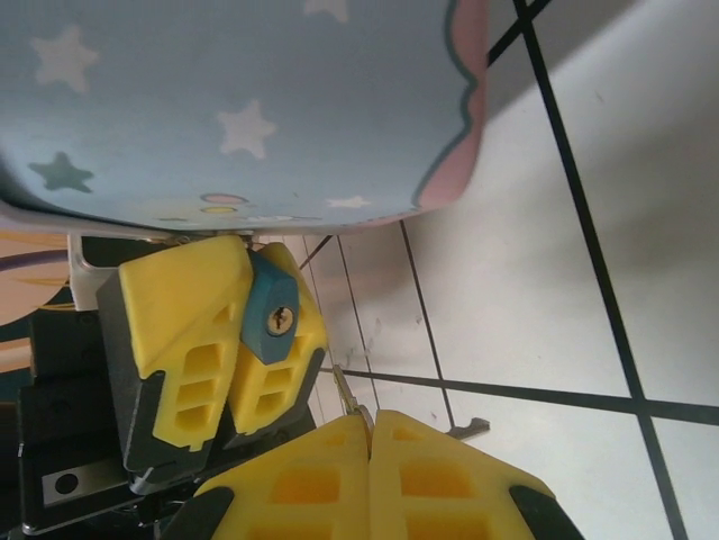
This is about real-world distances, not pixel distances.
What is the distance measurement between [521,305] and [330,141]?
96 millimetres

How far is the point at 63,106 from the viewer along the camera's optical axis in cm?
5.3

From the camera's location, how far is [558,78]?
0.352 feet

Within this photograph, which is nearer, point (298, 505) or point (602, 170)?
point (298, 505)

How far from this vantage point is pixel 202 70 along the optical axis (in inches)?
2.11

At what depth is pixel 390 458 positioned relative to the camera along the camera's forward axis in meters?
0.071

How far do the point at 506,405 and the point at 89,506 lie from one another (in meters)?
0.141

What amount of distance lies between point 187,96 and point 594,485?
0.135 m

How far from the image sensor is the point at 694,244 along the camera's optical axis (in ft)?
0.279

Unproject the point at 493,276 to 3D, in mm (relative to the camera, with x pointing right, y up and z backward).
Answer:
(45, 0, -147)

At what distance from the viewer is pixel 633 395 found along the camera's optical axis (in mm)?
104

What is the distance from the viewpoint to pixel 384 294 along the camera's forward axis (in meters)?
0.241

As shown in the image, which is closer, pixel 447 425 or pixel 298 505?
pixel 298 505

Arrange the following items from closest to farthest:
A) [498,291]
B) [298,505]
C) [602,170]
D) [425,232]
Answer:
[298,505]
[602,170]
[498,291]
[425,232]

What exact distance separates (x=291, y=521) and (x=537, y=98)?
112mm

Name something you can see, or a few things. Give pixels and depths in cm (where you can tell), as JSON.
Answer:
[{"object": "padlock", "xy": [273, 318], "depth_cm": 12.1}, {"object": "key", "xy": [347, 396]}]

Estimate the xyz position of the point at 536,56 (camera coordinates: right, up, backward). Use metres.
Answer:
(0.045, 0.056, -0.113)

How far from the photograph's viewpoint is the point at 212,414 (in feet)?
0.438
